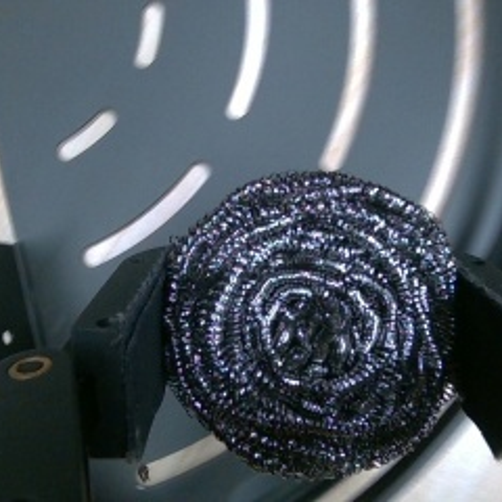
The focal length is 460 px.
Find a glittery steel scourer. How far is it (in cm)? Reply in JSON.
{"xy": [312, 270], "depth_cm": 8.3}
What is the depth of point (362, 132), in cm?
16.9
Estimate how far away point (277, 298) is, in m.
0.083
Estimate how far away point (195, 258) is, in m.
0.087
